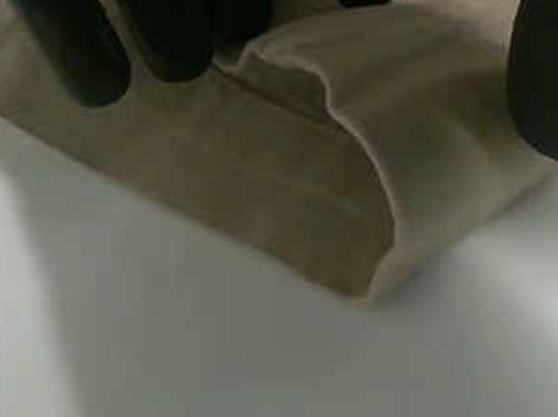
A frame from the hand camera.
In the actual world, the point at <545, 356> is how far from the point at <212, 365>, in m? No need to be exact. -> 0.09 m
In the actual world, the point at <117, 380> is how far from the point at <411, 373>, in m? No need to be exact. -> 0.08 m
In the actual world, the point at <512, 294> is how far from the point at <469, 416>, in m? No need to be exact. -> 0.03 m
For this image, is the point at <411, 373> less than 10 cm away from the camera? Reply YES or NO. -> NO
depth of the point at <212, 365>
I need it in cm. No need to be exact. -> 20 cm
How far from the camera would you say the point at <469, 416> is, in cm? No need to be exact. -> 18 cm
